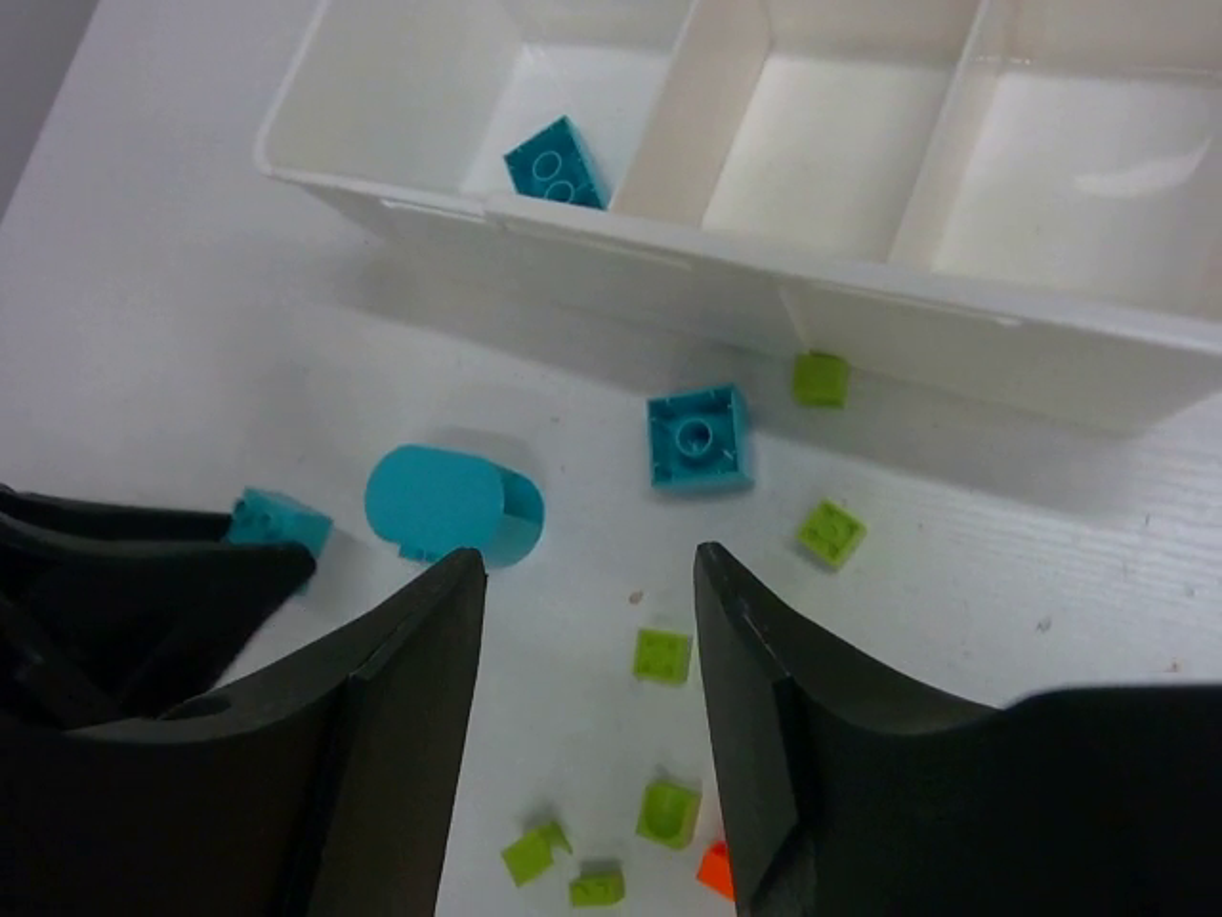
In standard pixel coordinates, does the lime-green brick at column 821, row 373 have a smaller x-coordinate than the tiny green brick at column 587, row 887? no
Camera's view: is leftward or rightward the way to push the lime-green brick at column 821, row 373 so it ends up touching the tiny green brick at column 587, row 887? leftward
